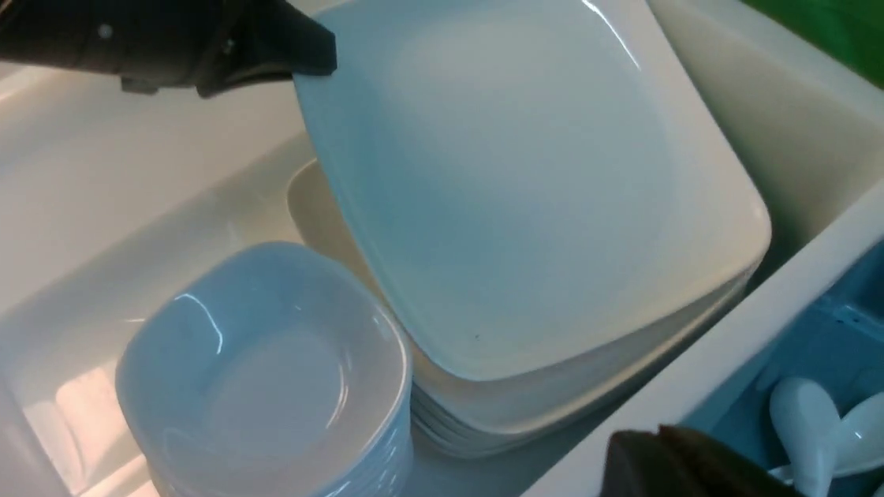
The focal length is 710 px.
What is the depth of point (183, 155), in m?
0.521
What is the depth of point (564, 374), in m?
0.390
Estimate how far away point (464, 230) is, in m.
0.423
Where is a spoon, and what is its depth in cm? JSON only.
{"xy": [801, 407], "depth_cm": 42.5}
